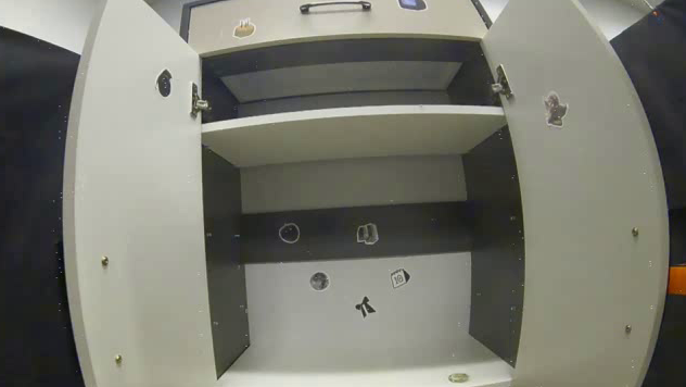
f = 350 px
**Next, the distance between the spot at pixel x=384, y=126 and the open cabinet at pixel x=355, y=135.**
57 mm

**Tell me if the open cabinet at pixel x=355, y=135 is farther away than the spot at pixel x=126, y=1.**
yes

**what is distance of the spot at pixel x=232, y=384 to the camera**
420 mm

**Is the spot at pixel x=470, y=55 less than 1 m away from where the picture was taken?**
yes

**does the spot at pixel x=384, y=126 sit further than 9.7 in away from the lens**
yes

